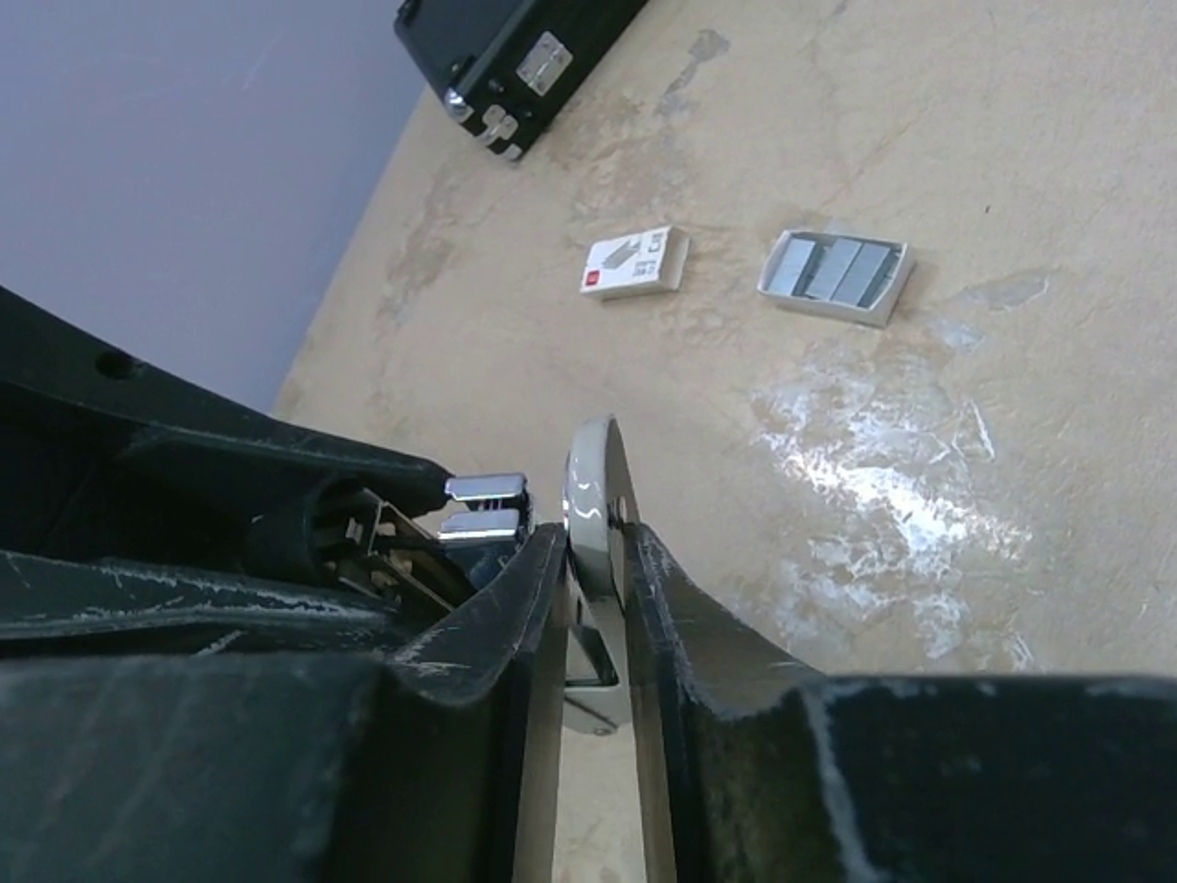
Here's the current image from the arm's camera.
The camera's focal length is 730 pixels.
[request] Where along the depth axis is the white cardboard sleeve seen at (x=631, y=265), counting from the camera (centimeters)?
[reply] 36.0
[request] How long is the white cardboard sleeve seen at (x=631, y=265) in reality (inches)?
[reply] 2.2
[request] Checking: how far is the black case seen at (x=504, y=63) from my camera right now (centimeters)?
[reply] 44.8
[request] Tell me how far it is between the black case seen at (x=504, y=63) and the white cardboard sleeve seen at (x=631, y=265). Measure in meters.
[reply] 0.190
